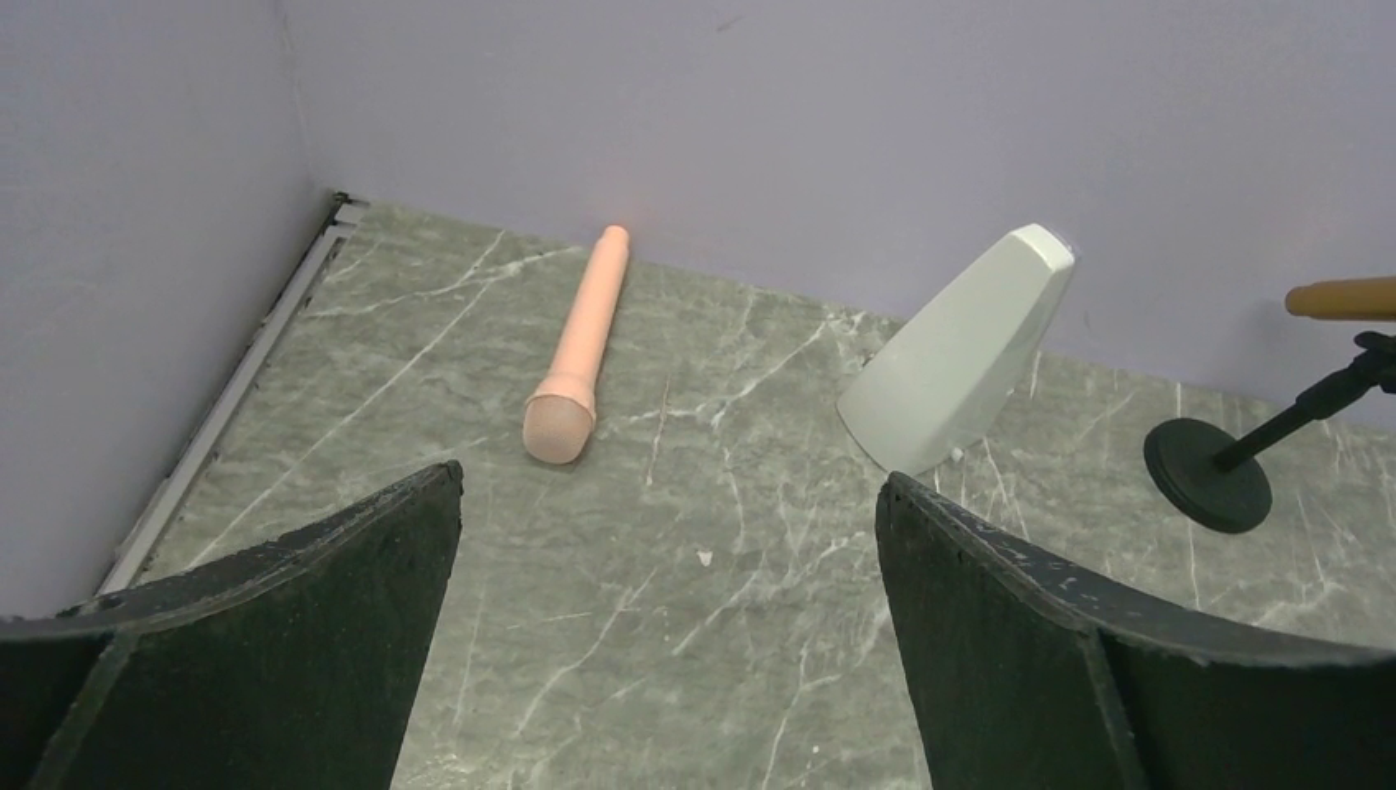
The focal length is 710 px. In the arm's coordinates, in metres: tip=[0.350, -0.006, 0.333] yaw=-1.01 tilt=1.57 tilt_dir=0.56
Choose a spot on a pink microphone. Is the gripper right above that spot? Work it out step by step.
Pink microphone: at (560, 412)
Where the gripper would land: (559, 783)
Gap right in the picture ≈ -0.030 m
Gap up in the picture ≈ 0.211 m
Picture right, in the arm's axes = (cos(yaw), sin(yaw)) = (cos(-1.01), sin(-1.01)) = (0.532, -0.847)
Picture up, in the arm's axes = (-sin(yaw), cos(yaw)) = (0.847, 0.532)
Move = gap right * picture right + gap up * picture up = -0.030 * (0.532, -0.847) + 0.211 * (0.847, 0.532) = (0.163, 0.138) m
New position = tip + move = (0.350, -0.006) + (0.163, 0.138) = (0.513, 0.132) m
Distance to move = sqrt(0.163^2 + 0.138^2) = 0.214 m
Lined up (within 0.02 m)? 0.214 >= 0.02, so no
